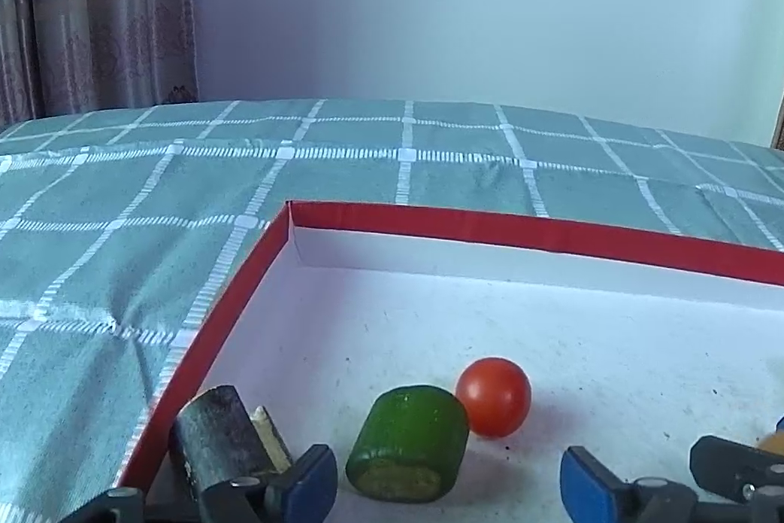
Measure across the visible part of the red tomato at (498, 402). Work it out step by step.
True size ≈ 2.8 cm
Endpoints: (479, 359), (513, 433)
Size in the image = sqrt((513 - 479)^2 + (433 - 359)^2) = 81 px
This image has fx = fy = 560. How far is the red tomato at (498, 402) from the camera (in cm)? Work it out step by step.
Distance from the camera = focal length * true size / size in the image = 560 * 2.8 / 81 = 19.4 cm
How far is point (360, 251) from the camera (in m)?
0.269
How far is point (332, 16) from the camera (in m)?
0.980
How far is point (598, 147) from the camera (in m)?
0.475
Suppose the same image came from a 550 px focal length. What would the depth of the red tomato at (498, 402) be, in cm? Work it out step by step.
Distance from the camera = focal length * true size / size in the image = 550 * 2.8 / 81 = 19.0 cm
